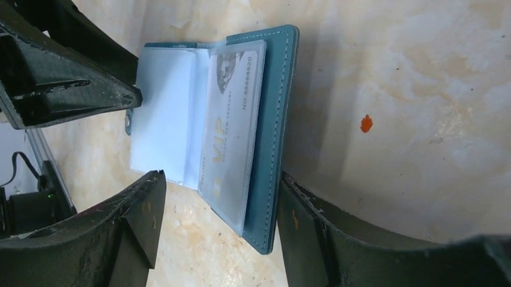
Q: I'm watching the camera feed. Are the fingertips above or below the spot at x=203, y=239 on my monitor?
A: above
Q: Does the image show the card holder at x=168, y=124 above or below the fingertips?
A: above
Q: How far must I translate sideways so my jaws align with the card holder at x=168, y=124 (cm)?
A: left 3.5 cm
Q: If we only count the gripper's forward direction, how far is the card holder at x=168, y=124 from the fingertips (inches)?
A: 2.3 in
